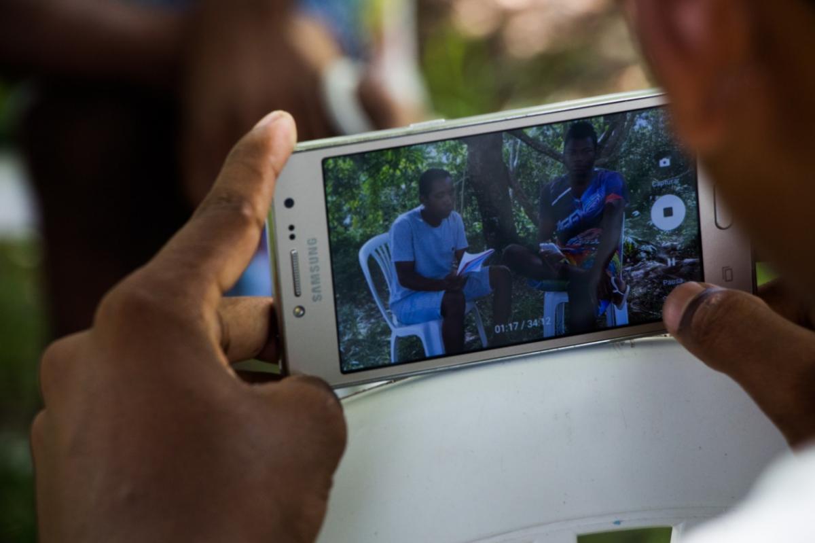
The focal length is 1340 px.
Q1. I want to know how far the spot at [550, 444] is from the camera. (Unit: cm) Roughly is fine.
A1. 35 cm from the camera.

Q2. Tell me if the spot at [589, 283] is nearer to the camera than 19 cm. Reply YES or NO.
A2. NO

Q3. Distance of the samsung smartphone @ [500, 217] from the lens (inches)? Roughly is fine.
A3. Approximately 15 in.

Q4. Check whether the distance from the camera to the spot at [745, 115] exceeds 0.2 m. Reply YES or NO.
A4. YES

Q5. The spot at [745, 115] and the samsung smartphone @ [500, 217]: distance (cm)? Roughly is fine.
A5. It's about 11 cm.

